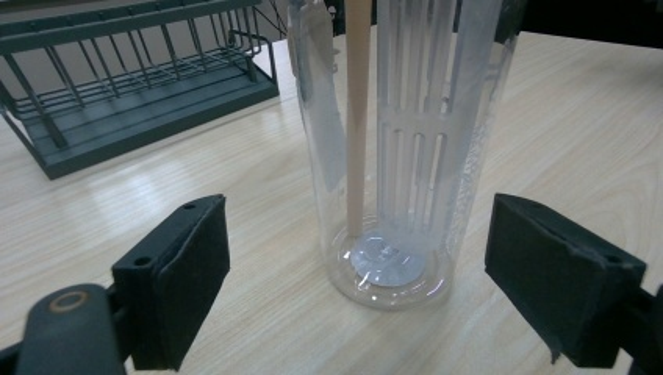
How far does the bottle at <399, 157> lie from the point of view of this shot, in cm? Maybe 13 cm.
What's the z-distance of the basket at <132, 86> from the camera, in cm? I'd say 35 cm.
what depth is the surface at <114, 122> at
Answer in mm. It's about 310 mm away.
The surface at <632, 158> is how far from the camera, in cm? The depth is 25 cm.
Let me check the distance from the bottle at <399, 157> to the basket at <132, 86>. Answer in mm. approx 332 mm
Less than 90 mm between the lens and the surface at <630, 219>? No
